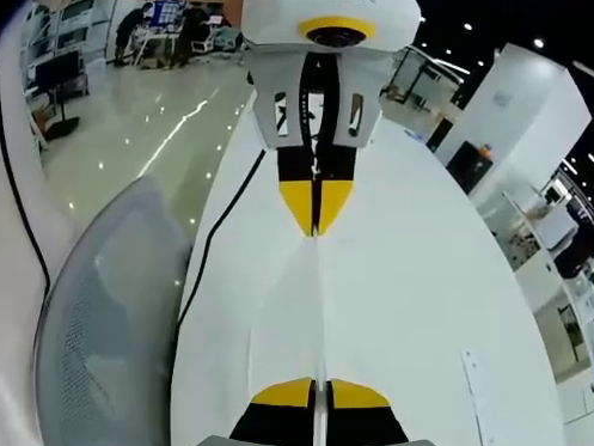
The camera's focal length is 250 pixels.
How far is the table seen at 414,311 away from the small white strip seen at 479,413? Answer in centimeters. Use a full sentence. The straight-line distance between the table seen at 414,311 and the small white strip seen at 479,413 is 29.8 cm.
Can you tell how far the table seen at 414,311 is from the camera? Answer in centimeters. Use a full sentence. The distance from the camera to the table seen at 414,311 is 47.5 cm.
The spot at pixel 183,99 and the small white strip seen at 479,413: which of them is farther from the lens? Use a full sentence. In terms of distance to the camera, between the spot at pixel 183,99 and the small white strip seen at 479,413 the larger belongs to the spot at pixel 183,99.
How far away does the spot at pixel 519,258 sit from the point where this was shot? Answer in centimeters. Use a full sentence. The estimated depth of the spot at pixel 519,258 from the camera is 209.1 cm.
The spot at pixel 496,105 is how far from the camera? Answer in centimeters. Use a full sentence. The picture puts the spot at pixel 496,105 at a depth of 202.4 cm.
